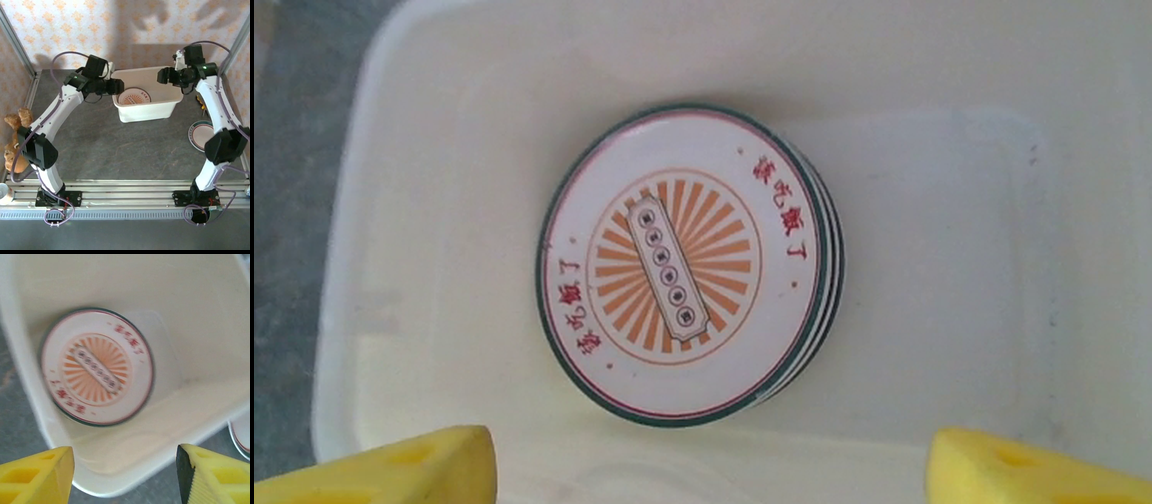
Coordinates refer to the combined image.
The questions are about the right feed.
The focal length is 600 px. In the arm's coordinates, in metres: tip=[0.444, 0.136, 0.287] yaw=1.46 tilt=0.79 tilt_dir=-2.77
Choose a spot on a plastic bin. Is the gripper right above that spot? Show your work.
Plastic bin: pixel (397, 65)
Spot straight below the gripper: (916, 393)
Error right in the picture ~ -0.199 m
Error up in the picture ~ 0.151 m
Picture right, in the arm's axes = (cos(yaw), sin(yaw)) = (cos(1.46), sin(1.46)) = (0.111, 0.994)
Picture up, in the arm's axes = (-sin(yaw), cos(yaw)) = (-0.994, 0.111)
Move = error right * picture right + error up * picture up = -0.199 * (0.111, 0.994) + 0.151 * (-0.994, 0.111) = (-0.172, -0.181) m
Target = tip + move = (0.444, 0.136) + (-0.172, -0.181) = (0.272, -0.045) m
Length of the move = sqrt((-0.172)**2 + (-0.181)**2) = 0.250 m
Lined up (within 0.02 m)? 0.250 >= 0.02, so no
